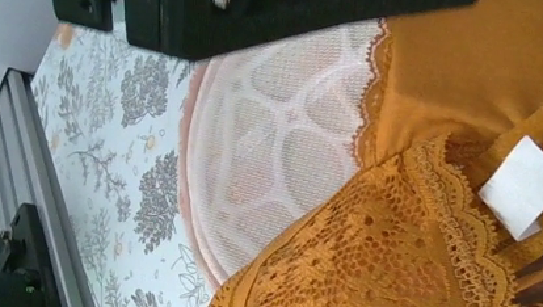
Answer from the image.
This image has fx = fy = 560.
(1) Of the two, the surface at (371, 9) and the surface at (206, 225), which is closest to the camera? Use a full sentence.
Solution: From the camera's viewpoint, the closer of the surface at (371, 9) and the surface at (206, 225) is the surface at (371, 9).
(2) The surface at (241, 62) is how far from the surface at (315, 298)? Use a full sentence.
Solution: From the surface at (315, 298) to the surface at (241, 62) it is 14 cm.
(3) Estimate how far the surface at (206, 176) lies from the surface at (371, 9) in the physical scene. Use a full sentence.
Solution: The surface at (371, 9) and the surface at (206, 176) are 14 cm apart.
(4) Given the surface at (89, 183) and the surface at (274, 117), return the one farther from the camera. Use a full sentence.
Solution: For the surface at (89, 183) versus the surface at (274, 117), the deeper object is the surface at (89, 183).
